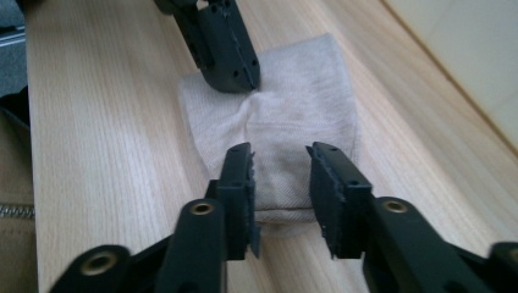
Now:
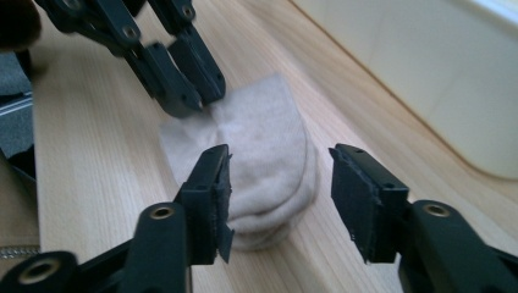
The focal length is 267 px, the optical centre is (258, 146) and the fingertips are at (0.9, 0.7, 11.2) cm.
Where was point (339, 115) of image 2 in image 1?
[386, 95]
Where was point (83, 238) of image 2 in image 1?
[84, 206]
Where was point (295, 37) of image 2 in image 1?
out of view
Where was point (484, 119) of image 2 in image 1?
out of view
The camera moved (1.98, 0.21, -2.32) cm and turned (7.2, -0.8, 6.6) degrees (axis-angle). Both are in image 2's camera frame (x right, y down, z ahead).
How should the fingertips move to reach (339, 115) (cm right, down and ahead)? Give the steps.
Match in image 1: (386, 95)
Lens distortion: small
Without the rotation = (386, 95) rotated by (-7.2, 0.8, -6.6) degrees = (383, 115)
Disparity in x = 383 - 339 = 44 px
Pixels from centre = 383 - 258 = 125 px
Depth = (focal length * move right - pixels from centre * move ahead) / disparity = (267 * 1.98 - 125 * (-2.32)) / 44 = (528.66 - (-290)) / 44 = 818.66 / 44 = 18.6 cm
Right of the camera = (x - centre x) * depth / focal length = (339 - 258) * 18.6 / 267 = 5.6 cm
Down from the camera = (y - centre y) * depth / focal length = (115 - 146) * 18.6 / 267 = -2.2 cm
From the fingertips = (right, down, depth) - fingertips = (5.6, -2.2, 18.6) - (0.9, 0.7, 11.2) = (4.7, -2.9, 7.4) cm
Between the fingers? no
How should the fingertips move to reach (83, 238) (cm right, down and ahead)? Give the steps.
Match in image 1: (84, 206)
Lens distortion: small
Without the rotation = (84, 206) rotated by (-7.2, 0.8, -6.6) degrees = (92, 262)
Disparity in y = 262 - 238 = 24 px
Pixels from centre = 262 - 146 = 116 px
Depth = (focal length * move down - pixels from centre * move ahead) / disparity = (267 * 0.21 - 116 * (-2.32)) / 24 = (56.07 - (-269.12)) / 24 = 325.19 / 24 = 13.5 cm
Right of the camera ~ -9.0 cm
Down from the camera ~ 4.7 cm
From the fingertips = (right, down, depth) - fingertips = (-9.0, 4.7, 13.5) - (0.9, 0.7, 11.2) = (-9.9, 4.0, 2.3) cm
Between the fingers? no
